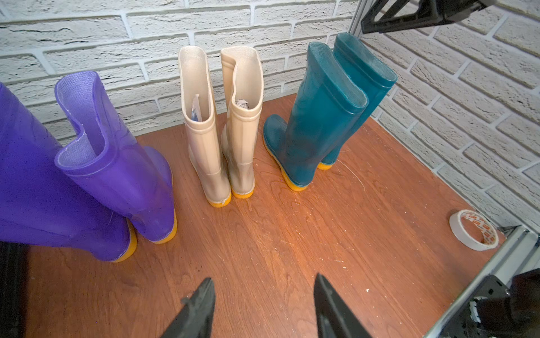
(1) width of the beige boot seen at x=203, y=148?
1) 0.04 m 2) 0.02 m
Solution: 1
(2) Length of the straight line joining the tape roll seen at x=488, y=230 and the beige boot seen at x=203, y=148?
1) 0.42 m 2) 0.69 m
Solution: 2
